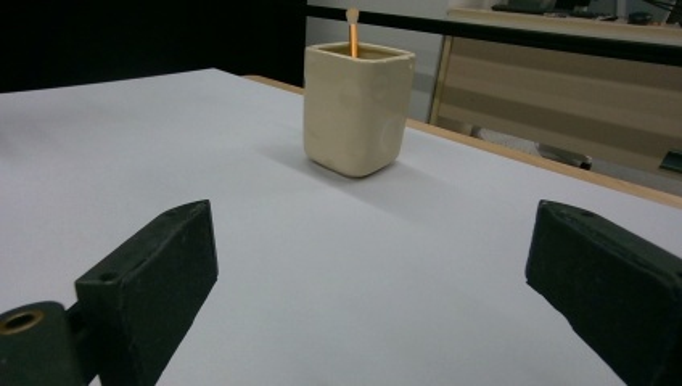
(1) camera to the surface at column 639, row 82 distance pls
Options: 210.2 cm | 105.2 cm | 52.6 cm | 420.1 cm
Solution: 105.2 cm
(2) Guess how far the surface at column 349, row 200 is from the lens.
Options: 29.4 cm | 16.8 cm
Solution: 29.4 cm
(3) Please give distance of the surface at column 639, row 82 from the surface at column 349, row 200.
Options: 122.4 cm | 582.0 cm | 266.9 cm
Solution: 122.4 cm
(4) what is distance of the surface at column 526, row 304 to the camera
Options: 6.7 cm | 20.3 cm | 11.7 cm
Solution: 20.3 cm
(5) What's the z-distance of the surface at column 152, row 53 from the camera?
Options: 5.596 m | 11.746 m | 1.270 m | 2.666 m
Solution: 1.270 m
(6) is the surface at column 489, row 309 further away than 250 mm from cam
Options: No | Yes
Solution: No
